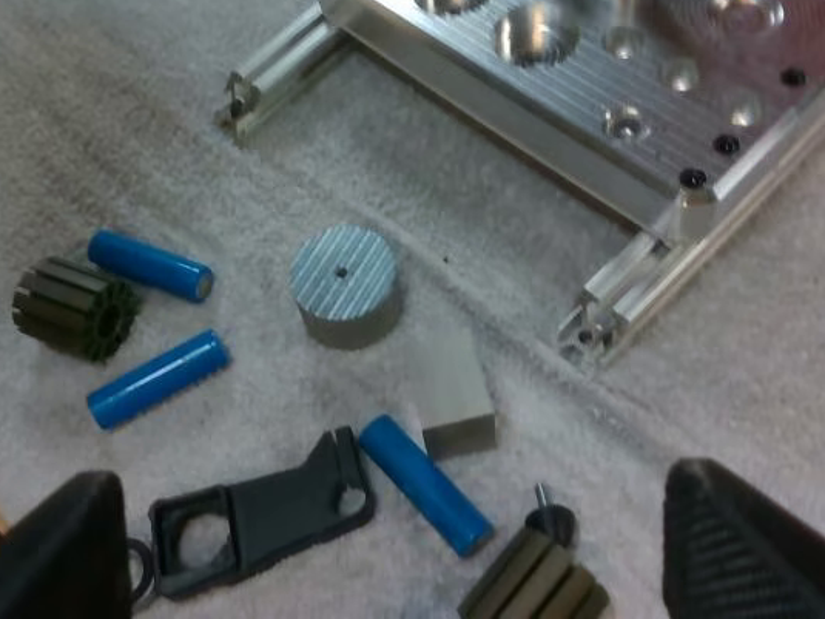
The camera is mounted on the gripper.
Operator: After turning the picture upside down, would the grey disc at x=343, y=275 end up nearer the bottom edge than the dark bracket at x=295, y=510?
Robot: Yes
Operator: In Hebrew reading order, which of the dark bracket or the blue cylinder at x=452, y=514 would be read first?
Robot: The blue cylinder
Operator: If the blue cylinder at x=452, y=514 were moved to the other side of the dark bracket, which way would it travel in the picture, left or right?
Robot: Left
Operator: If you index the photo as a matrix with rows counted from the top, does the grey disc sit in an earlier row than the blue cylinder at x=452, y=514?
Robot: Yes
